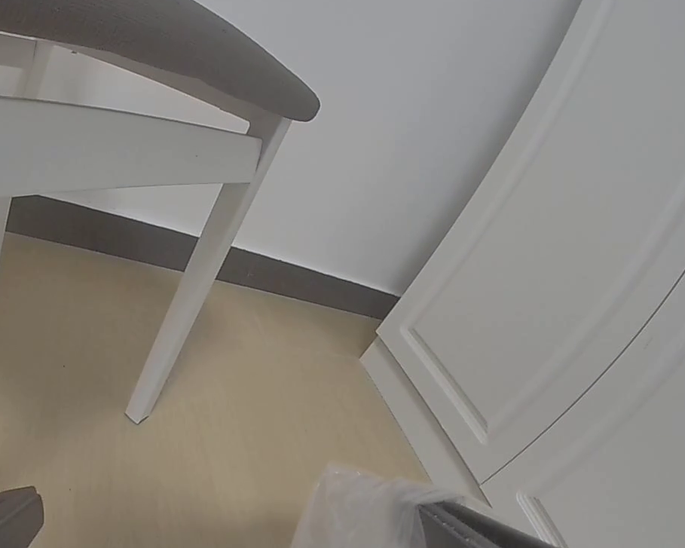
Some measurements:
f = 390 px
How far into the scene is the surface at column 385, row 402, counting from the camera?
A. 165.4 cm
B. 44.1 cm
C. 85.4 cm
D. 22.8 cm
C
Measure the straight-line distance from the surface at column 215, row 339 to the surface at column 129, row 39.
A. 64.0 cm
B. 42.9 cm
A
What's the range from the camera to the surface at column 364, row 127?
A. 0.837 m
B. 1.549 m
A
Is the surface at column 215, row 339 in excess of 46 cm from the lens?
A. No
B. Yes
B
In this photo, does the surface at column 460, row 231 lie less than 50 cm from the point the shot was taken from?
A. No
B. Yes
A
